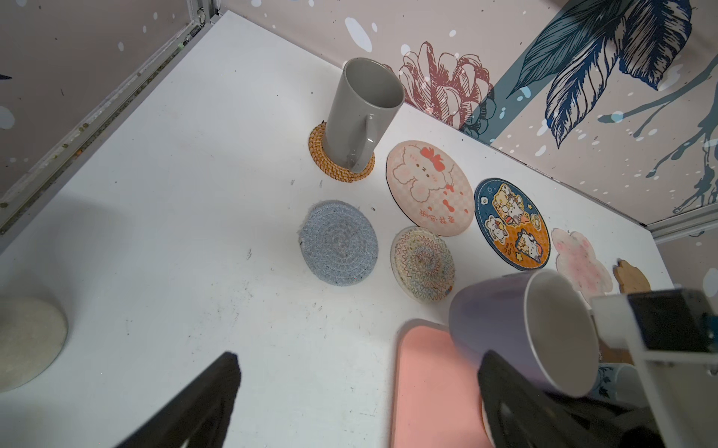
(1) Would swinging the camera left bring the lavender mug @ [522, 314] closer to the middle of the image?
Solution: No
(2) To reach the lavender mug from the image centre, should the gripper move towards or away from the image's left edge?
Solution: Away from
